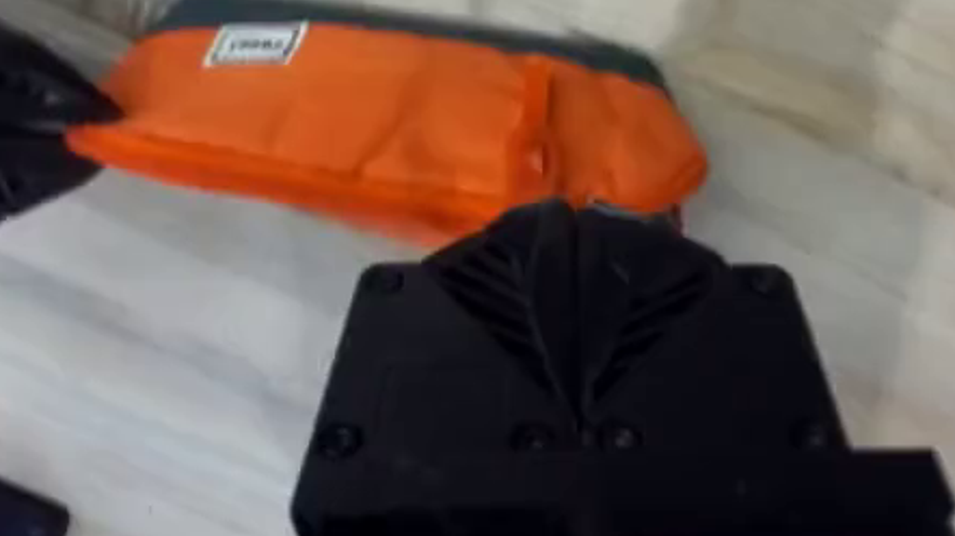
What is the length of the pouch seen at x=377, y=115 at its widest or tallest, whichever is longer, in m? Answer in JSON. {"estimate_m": 0.221}
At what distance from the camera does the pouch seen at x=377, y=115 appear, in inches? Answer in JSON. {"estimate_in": 10.6}
